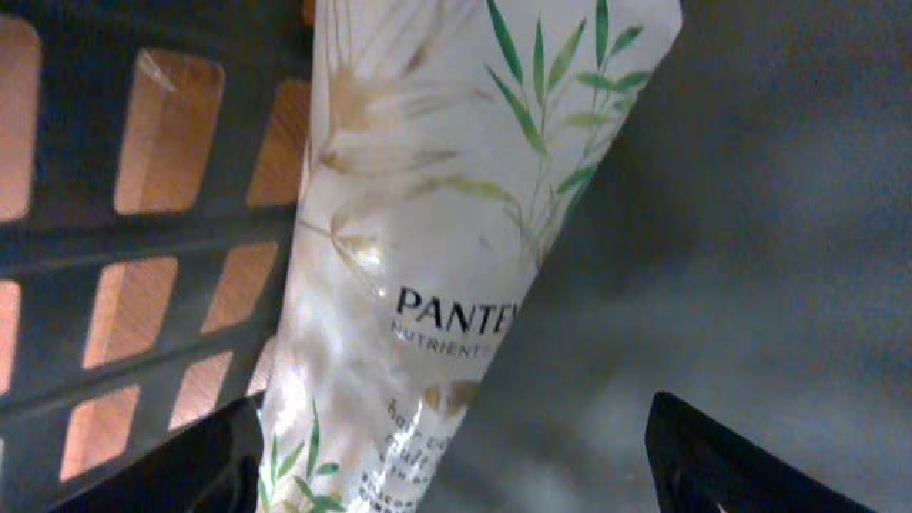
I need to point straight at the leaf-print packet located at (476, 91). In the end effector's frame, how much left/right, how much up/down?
right by 0.4 centimeters, up by 6.4 centimeters

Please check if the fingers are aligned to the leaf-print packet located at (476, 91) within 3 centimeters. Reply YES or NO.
NO

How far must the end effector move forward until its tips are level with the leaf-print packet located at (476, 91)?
0.5 centimeters

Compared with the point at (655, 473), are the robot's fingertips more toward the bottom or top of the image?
top

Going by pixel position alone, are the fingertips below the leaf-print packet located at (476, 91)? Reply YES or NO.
YES

